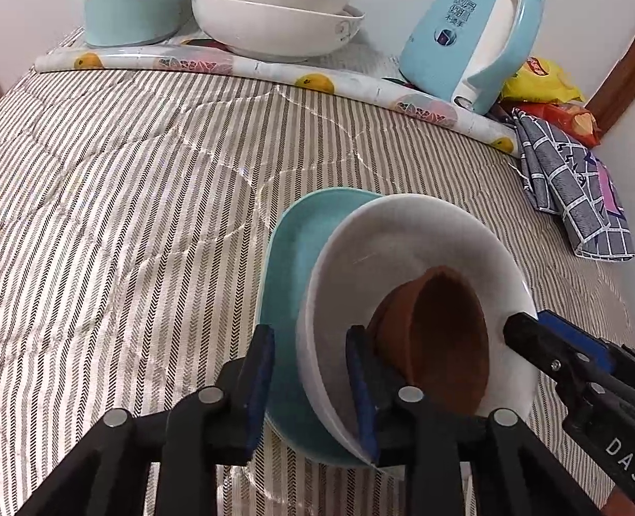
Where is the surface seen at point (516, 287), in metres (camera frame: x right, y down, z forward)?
(0.102, 0.015, 0.139)

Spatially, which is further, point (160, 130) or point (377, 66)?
point (377, 66)

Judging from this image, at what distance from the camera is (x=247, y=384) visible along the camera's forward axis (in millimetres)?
82

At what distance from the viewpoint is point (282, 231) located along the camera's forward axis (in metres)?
0.154

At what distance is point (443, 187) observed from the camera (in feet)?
0.903

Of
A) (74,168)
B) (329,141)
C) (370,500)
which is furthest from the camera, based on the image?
(329,141)

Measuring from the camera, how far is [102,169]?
18.6cm

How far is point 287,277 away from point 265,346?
0.047m

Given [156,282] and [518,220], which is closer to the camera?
[156,282]

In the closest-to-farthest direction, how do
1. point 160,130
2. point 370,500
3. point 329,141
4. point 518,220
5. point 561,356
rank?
1. point 561,356
2. point 370,500
3. point 160,130
4. point 329,141
5. point 518,220

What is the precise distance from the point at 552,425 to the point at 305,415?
0.752ft

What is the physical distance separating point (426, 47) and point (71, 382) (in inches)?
18.16

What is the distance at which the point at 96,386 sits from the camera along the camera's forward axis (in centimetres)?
12.7

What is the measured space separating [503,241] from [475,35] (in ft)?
0.783

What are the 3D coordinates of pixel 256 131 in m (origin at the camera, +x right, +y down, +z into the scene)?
(-0.049, -0.103, 0.243)

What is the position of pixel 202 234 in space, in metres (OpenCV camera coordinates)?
(-0.071, -0.014, 0.187)

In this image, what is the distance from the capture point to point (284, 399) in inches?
4.60

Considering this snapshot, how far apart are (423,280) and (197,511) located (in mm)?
106

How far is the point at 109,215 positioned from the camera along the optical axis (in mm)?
173

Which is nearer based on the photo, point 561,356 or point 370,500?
point 561,356

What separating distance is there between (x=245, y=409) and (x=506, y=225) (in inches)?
11.94

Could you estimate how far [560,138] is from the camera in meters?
0.318

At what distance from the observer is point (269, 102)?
26.5 centimetres
